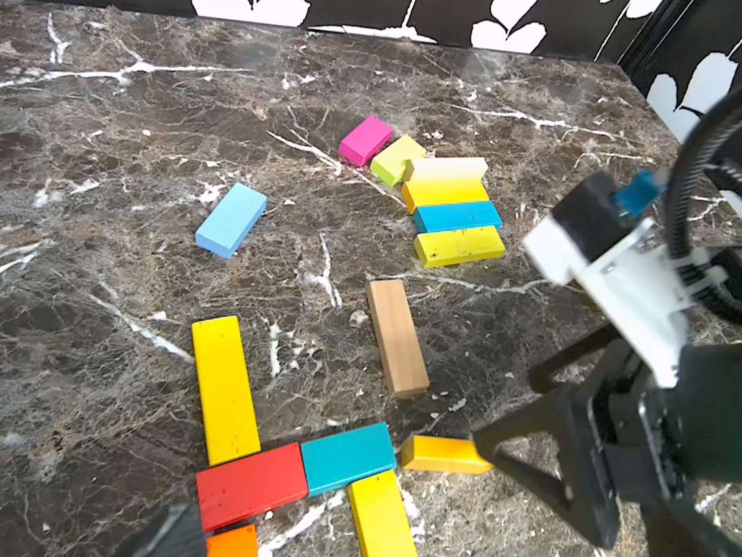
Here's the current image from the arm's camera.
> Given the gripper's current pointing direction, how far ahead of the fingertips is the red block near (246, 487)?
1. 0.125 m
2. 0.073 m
1
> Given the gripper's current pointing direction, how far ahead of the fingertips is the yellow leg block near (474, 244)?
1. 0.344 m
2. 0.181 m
1
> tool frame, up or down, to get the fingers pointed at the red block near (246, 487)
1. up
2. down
2
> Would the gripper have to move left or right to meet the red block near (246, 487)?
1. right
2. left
2
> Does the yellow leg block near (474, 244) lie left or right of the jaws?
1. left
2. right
2
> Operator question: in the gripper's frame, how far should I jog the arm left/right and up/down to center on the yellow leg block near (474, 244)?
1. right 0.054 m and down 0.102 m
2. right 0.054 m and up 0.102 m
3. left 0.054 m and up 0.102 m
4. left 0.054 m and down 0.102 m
1
